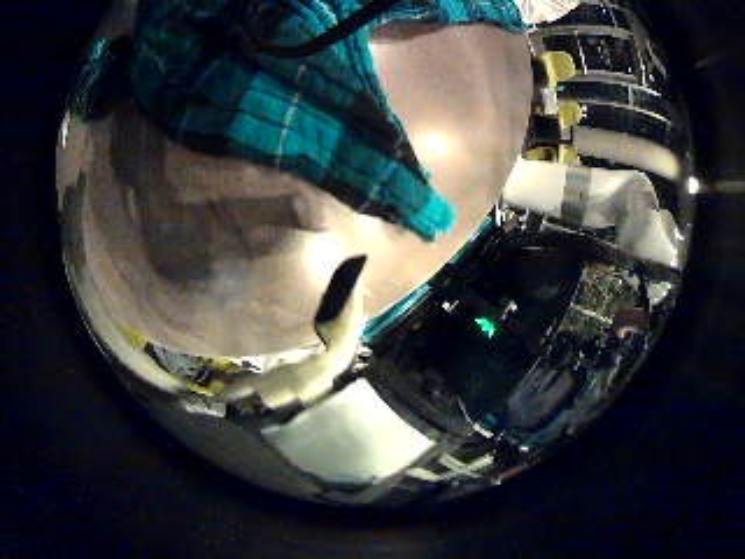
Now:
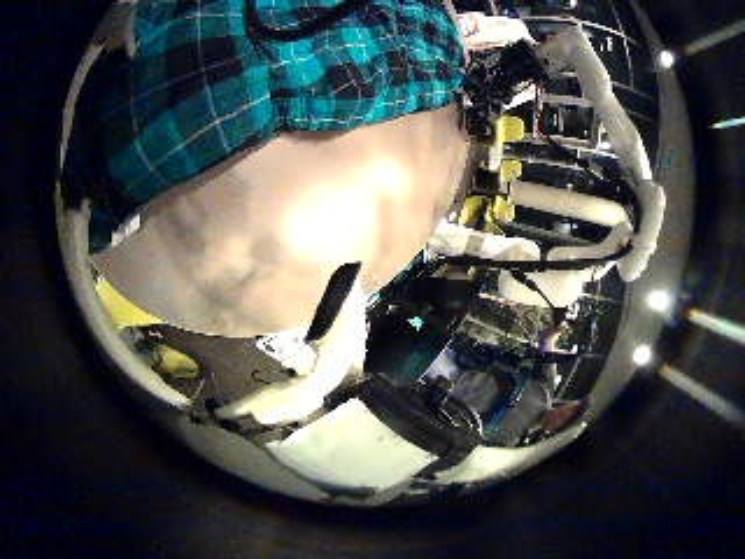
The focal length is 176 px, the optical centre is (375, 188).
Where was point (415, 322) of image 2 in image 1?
[485, 323]
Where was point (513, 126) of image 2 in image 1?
[561, 63]
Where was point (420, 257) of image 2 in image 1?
[490, 219]
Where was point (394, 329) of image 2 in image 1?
[453, 336]
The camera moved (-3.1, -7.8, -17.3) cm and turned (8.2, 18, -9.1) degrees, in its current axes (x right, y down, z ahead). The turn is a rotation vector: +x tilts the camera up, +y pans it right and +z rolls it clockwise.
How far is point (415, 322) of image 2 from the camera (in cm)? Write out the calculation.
Match in image 1: (485, 323)
Lens distortion: too large to triangulate
Depth ~ 39.1 cm
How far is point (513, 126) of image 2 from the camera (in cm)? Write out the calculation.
Match in image 1: (561, 63)
Lens distortion: too large to triangulate
Depth ~ 240.2 cm
